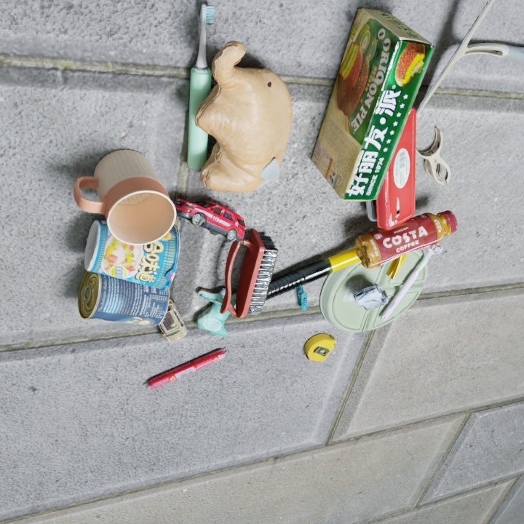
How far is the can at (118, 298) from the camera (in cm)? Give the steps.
Opposite edges: (78, 294), (167, 310)
True size: about 13.2 cm
Size in the image = sqrt((167 - 78)^2 + (310 - 294)^2) = 90 px
Focal length: about 670 px
Distance from the camera = focal length * true size / size in the image = 670 * 13.2 / 90 = 98.3 cm
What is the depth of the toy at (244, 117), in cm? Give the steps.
Opposite edges: (246, 49), (204, 186)
True size: about 18.5 cm
Size in the image = sqrt((246 - 204)^2 + (186 - 49)^2) = 143 px
Distance from the camera = focal length * true size / size in the image = 670 * 18.5 / 143 = 86.7 cm
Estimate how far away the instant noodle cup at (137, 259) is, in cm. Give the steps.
Opposite edges: (84, 254), (179, 254)
True size: about 13.2 cm
Size in the image = 179 - 84 = 95 px
Distance from the camera = focal length * true size / size in the image = 670 * 13.2 / 95 = 93.1 cm
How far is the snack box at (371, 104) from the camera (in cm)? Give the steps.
Opposite edges: (399, 21), (337, 194)
True size: about 25.6 cm
Size in the image = sqrt((399 - 337)^2 + (194 - 21)^2) = 184 px
Distance from the camera = focal length * true size / size in the image = 670 * 25.6 / 184 = 93.2 cm
